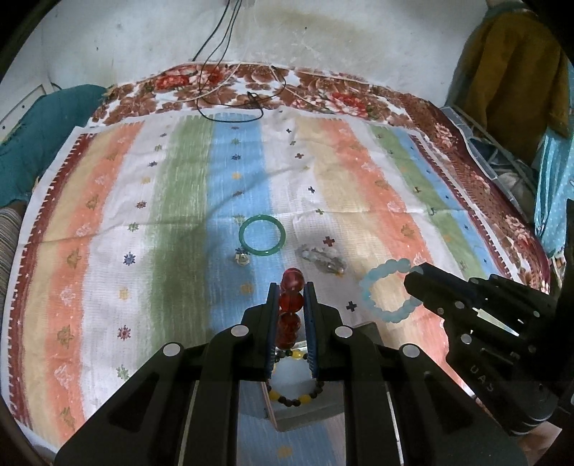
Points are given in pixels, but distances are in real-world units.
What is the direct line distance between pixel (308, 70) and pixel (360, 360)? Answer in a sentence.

Between pixel (308, 70) and pixel (360, 360), the distance is 99.9 cm.

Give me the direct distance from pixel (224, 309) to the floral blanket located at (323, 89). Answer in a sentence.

A string stretched from pixel (224, 309) to the floral blanket located at (323, 89) would measure 82.6 cm.

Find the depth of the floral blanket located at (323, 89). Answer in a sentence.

The distance from the camera to the floral blanket located at (323, 89) is 71.3 cm.

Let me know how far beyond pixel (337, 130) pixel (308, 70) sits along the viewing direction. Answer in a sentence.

The additional distance from the camera to pixel (308, 70), beyond pixel (337, 130), is 12.5 cm.

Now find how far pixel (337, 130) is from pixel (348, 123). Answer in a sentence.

The Euclidean distance from pixel (348, 123) to pixel (337, 130) measures 8.7 cm.

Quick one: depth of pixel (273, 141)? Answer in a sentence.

From the viewpoint of this photo, pixel (273, 141) is 50.8 cm away.

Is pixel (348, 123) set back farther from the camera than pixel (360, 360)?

yes

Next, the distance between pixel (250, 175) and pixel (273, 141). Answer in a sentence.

In the real scene, pixel (250, 175) and pixel (273, 141) are separated by 14.4 cm, point to point.

